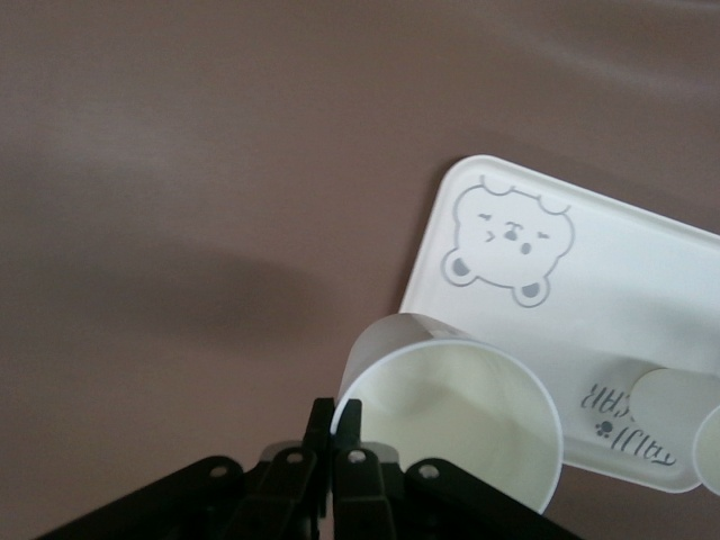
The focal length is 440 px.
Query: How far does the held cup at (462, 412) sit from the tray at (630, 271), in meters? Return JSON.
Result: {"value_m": 0.248}
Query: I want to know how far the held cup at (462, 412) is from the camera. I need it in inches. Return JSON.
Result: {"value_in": 7.8}
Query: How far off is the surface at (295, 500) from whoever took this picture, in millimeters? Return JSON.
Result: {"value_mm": 94}
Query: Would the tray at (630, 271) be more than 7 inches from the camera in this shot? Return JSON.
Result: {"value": true}
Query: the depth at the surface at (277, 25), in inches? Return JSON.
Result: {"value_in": 12.7}
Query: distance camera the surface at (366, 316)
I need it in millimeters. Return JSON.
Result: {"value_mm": 353}
